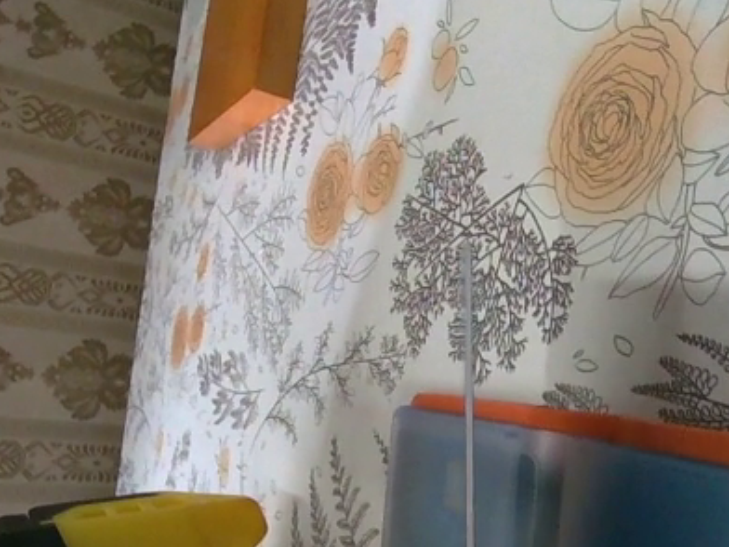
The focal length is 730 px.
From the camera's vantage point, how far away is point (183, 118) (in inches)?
21.75

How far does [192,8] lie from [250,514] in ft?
1.470

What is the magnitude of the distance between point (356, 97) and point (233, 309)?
5.50 inches

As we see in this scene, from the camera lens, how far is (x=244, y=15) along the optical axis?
1.183ft

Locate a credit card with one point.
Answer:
[469, 419]

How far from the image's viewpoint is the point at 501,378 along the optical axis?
164 millimetres

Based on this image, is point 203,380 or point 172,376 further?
point 172,376

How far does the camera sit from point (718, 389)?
0.111 metres

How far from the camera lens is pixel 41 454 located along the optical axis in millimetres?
621

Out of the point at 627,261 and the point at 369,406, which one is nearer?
the point at 627,261

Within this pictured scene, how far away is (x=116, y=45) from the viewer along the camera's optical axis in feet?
2.257

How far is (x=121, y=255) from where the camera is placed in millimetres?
669

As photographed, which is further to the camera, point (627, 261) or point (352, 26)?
point (352, 26)

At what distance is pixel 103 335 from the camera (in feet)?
2.146

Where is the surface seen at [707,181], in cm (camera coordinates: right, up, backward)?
(6.0, 1.6, -12.2)

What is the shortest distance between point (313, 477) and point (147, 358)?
0.315 m

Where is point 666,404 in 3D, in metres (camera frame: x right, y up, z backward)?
(0.053, -0.023, -0.120)

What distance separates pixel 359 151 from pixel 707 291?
0.525ft
